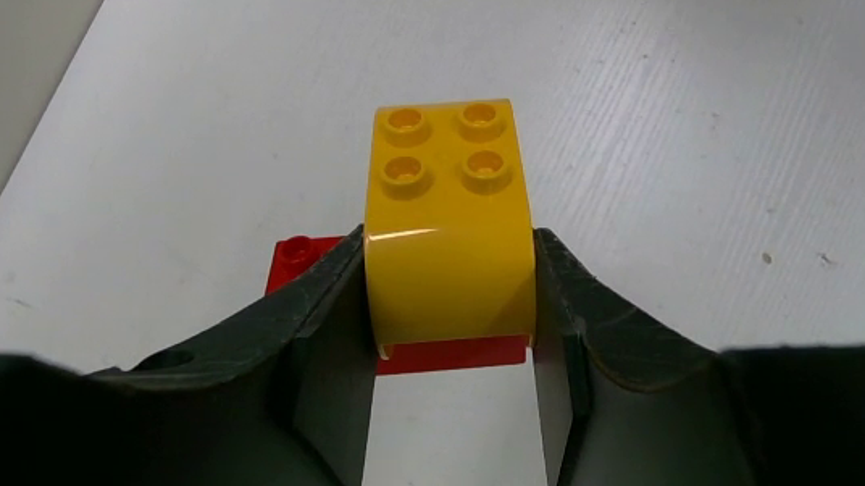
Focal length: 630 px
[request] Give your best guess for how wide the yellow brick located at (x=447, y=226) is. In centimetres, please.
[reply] about 3.1 centimetres
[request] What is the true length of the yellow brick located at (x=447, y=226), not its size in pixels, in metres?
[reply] about 0.051 metres
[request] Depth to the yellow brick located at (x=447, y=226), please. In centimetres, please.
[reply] about 11.8 centimetres
